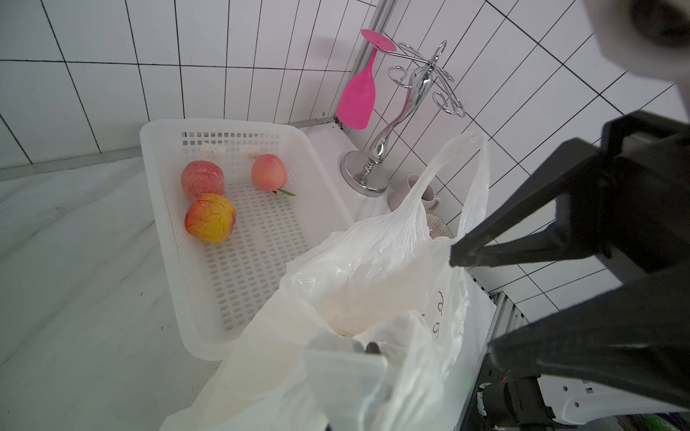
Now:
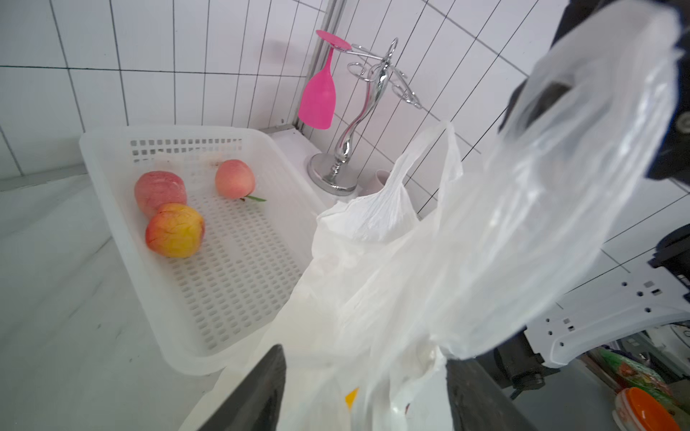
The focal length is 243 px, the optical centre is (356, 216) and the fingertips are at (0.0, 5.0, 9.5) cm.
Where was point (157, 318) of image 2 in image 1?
[180, 303]
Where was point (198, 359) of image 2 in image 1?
[207, 345]
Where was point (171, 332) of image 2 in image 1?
[189, 317]
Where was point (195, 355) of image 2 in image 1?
[206, 341]
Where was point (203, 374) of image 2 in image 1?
[209, 359]
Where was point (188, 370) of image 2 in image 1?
[199, 354]
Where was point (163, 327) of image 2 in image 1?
[184, 312]
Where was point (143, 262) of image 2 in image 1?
[178, 245]
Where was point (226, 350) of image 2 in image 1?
[234, 341]
